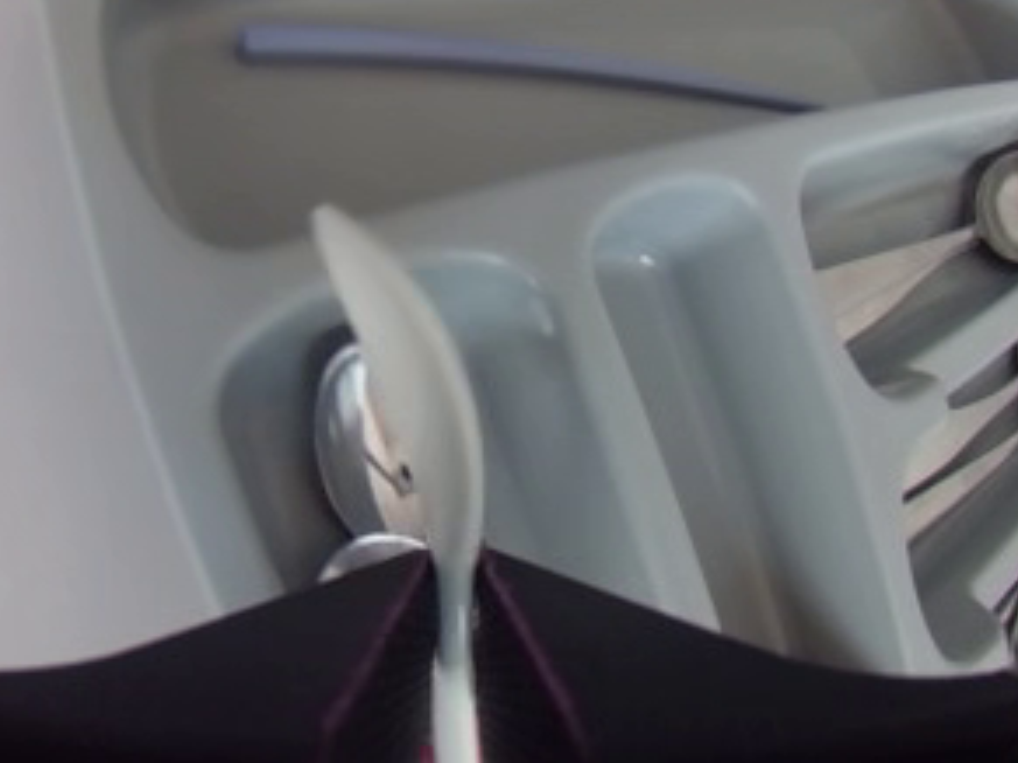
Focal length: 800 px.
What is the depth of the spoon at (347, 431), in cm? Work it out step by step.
Real span ≈ 3.1 cm
Opposite edges: (322, 368), (386, 531)
Apparent span = √((386 − 322)² + (531 − 368)²) = 175 px
Distance = focal length × real span ÷ apparent span = 800 × 3.1 ÷ 175 = 14.2 cm
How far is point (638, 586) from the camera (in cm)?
12.9
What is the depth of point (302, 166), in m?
0.161
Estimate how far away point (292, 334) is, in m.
0.123
